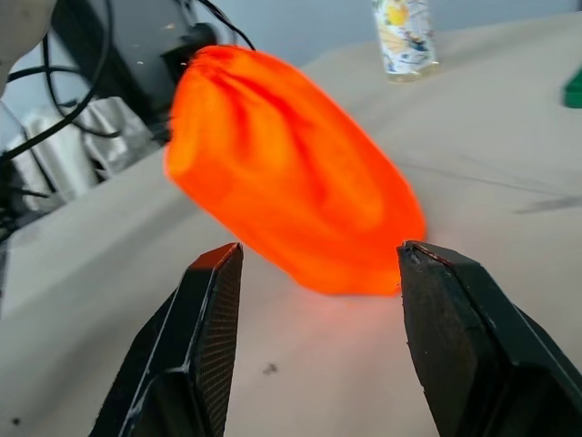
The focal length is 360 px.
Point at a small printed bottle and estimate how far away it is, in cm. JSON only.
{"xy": [404, 35], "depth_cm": 44.3}
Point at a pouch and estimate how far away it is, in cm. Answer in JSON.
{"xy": [291, 183], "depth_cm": 17.3}
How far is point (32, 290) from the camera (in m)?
0.41
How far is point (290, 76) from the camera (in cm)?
18.1
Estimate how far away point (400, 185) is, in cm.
20.2
